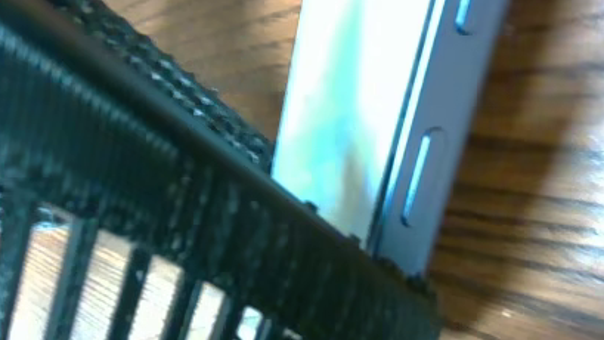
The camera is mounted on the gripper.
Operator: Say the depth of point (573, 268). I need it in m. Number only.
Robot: 0.091
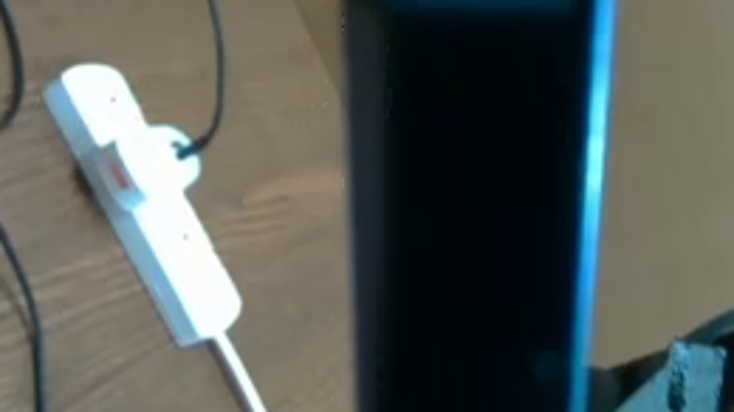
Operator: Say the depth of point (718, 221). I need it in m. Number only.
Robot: 0.874
